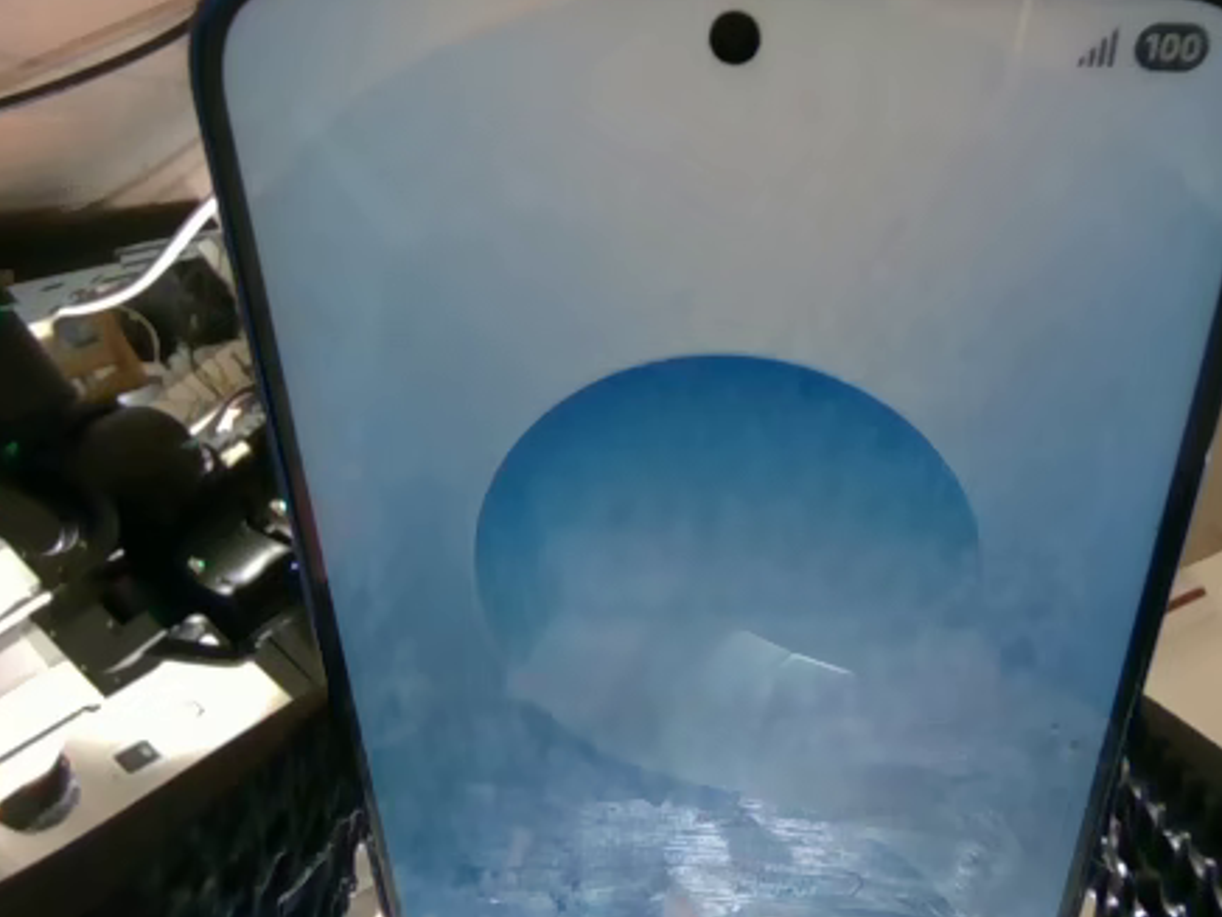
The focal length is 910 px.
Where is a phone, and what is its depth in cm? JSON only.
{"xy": [746, 245], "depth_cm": 6.8}
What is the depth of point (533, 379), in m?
0.072
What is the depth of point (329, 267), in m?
0.069
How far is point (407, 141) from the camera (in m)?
0.066
